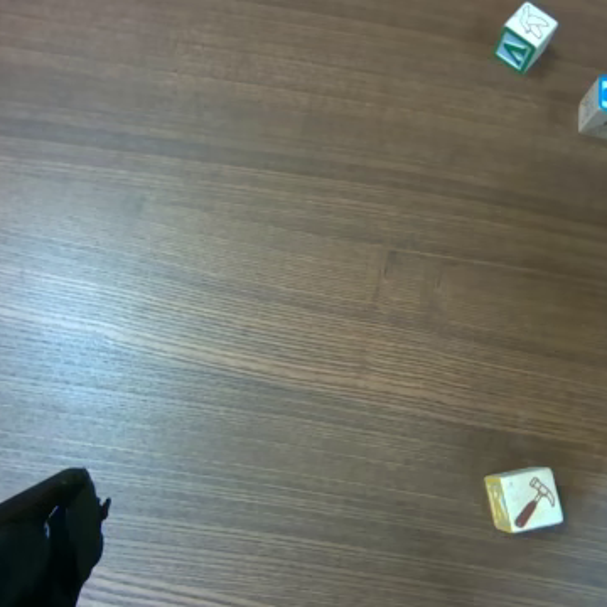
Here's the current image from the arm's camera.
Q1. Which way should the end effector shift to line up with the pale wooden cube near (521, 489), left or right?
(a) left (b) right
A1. b

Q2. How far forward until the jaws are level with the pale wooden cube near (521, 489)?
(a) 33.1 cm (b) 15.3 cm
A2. b

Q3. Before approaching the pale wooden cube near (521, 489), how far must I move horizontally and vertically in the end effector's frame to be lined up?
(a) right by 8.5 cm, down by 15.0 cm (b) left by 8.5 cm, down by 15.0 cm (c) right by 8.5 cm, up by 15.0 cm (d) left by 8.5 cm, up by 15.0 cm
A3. a

